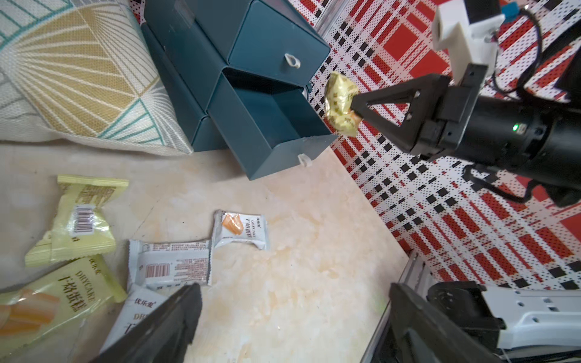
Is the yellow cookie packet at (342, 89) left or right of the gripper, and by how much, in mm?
Right: 53 mm.
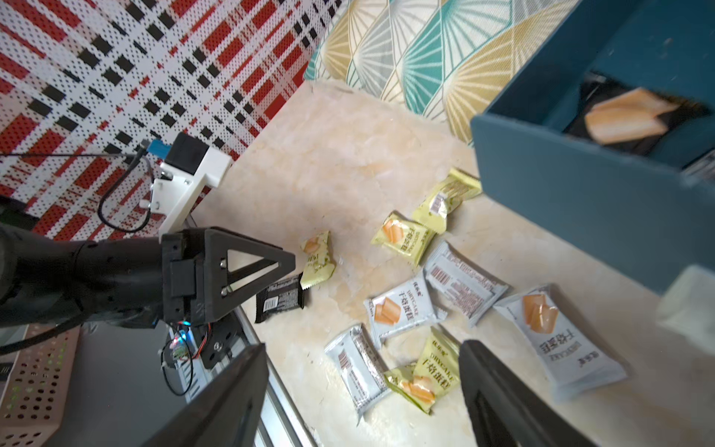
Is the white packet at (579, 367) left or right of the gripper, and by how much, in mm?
Right: 178 mm.
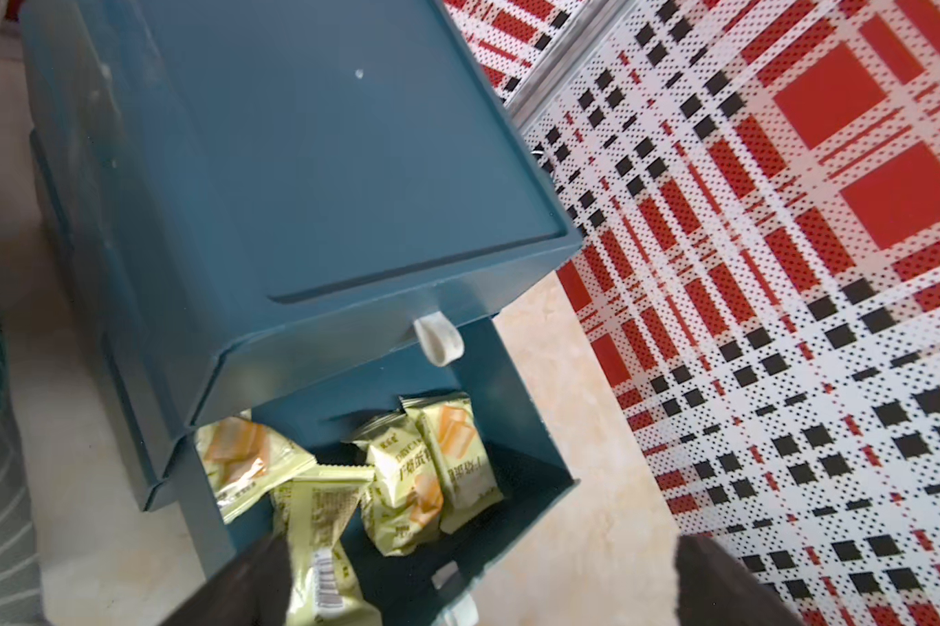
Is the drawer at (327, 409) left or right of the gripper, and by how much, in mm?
Left: 90 mm.
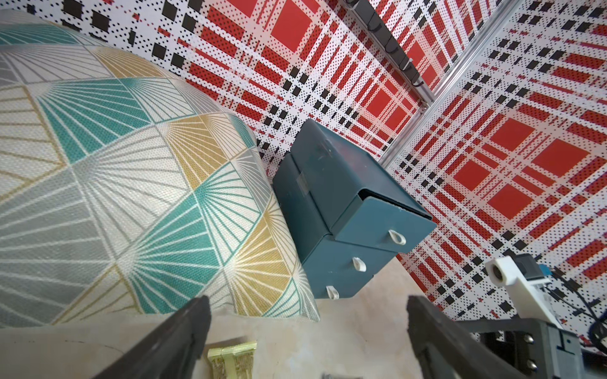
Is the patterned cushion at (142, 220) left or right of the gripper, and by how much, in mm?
Left: 135 mm.
